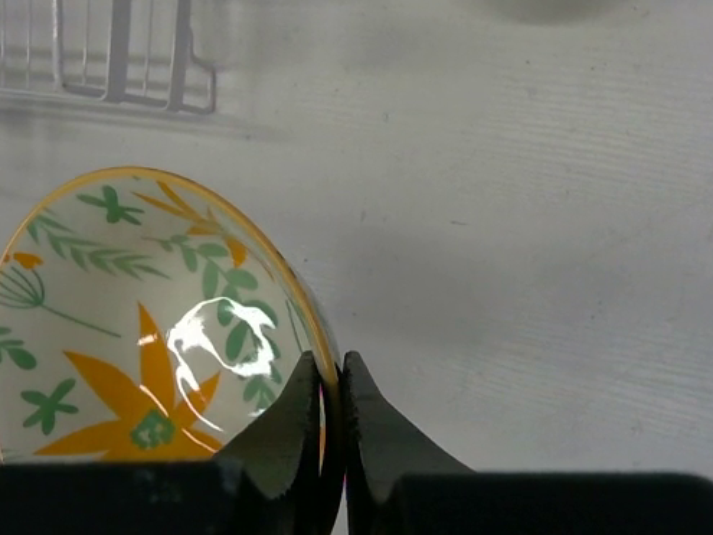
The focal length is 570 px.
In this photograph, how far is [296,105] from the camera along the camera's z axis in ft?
1.270

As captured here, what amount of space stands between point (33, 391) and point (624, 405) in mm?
316

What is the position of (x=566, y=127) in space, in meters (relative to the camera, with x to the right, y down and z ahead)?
(0.122, -0.081, 0.333)

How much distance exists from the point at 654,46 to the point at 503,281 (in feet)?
0.504

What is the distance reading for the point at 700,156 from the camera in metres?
0.313

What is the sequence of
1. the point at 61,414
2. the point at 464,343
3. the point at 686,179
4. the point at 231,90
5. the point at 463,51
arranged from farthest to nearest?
1. the point at 231,90
2. the point at 464,343
3. the point at 463,51
4. the point at 686,179
5. the point at 61,414

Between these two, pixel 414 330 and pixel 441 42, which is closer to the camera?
pixel 441 42

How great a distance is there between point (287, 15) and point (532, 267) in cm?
23.0

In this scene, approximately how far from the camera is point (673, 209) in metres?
0.320

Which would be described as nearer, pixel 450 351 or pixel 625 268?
pixel 625 268

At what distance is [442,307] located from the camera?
1.221 feet

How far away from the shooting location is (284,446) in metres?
0.083

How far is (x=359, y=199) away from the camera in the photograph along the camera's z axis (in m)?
0.381

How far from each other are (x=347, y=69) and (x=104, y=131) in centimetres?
20.8

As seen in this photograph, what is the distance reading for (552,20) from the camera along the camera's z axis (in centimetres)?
32.8

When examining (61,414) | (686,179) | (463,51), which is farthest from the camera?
(463,51)

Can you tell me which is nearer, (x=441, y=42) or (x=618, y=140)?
(x=618, y=140)

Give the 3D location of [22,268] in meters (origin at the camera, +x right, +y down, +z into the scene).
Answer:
(-0.105, 0.000, 0.173)

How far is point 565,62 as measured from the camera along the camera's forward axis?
0.329 m

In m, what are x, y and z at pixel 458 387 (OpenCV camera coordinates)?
(0.067, 0.079, 0.376)

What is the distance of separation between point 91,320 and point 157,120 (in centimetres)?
28.0

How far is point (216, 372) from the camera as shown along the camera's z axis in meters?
0.190

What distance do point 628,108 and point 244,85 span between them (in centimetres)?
24.7
